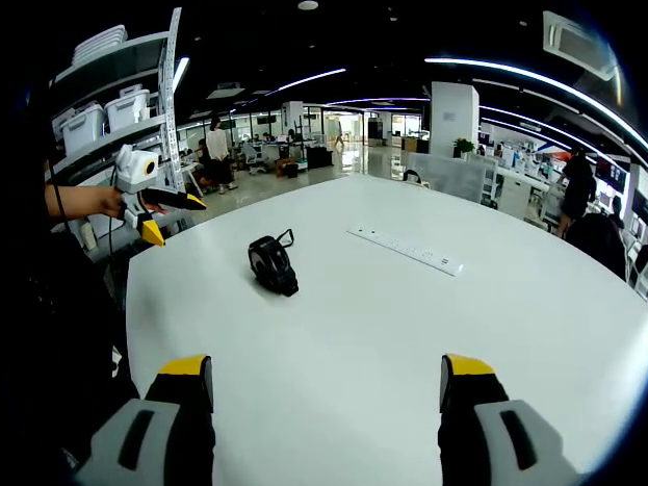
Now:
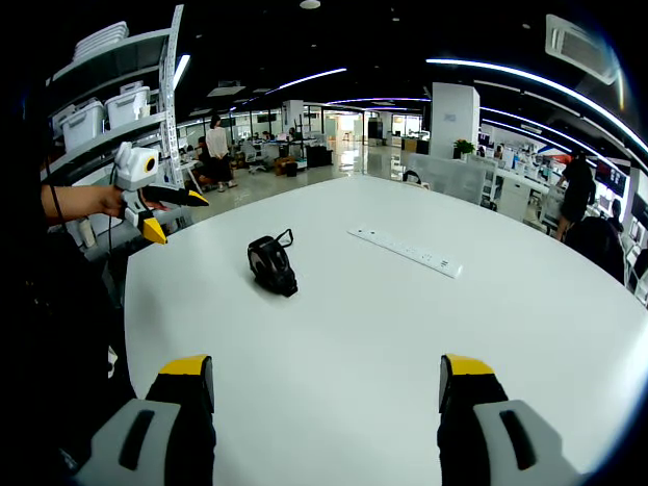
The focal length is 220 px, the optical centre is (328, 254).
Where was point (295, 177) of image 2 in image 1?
[296, 178]
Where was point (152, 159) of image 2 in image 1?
[152, 162]
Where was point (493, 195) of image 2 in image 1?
[494, 193]
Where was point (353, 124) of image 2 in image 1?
[352, 124]
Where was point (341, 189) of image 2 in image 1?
[342, 190]
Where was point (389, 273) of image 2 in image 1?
[389, 271]
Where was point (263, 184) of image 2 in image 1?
[264, 186]
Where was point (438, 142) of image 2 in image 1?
[438, 141]
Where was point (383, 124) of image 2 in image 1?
[383, 124]
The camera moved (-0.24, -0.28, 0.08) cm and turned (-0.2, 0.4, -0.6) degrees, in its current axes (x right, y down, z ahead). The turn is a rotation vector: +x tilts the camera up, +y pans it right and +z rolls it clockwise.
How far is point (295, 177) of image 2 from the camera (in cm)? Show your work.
In image 1: (296, 178)
Lens distortion: small
Corrected for the turn = (296, 178) rotated by (0.2, -0.4, 0.6) degrees = (295, 177)
Shift in x = 295 - 295 = 0 px, too small to triangulate
Depth by eye ≈ 419.6 cm
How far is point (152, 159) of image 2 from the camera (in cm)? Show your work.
In image 1: (152, 162)
Lens distortion: too large to triangulate
Depth by eye ≈ 25.4 cm
